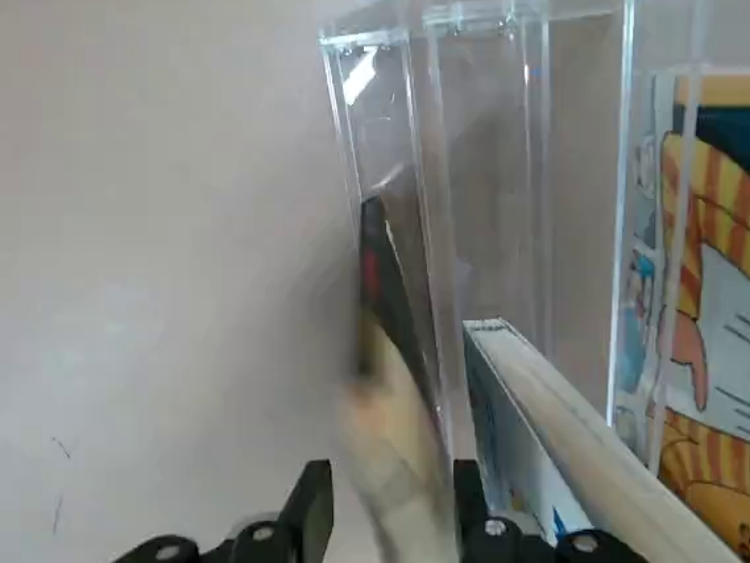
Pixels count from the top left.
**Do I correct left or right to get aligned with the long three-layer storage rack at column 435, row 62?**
right

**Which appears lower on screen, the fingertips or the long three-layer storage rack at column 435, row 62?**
the fingertips

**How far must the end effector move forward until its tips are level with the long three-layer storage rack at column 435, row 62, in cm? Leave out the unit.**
14.7

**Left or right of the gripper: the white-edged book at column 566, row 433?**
right

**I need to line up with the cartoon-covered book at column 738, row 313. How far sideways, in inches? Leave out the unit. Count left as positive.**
-3.2

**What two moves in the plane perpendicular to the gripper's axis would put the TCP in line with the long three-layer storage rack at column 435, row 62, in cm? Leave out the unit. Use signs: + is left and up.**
(-1.5, 17.1)

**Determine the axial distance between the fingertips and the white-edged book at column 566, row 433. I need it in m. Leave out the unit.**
0.015

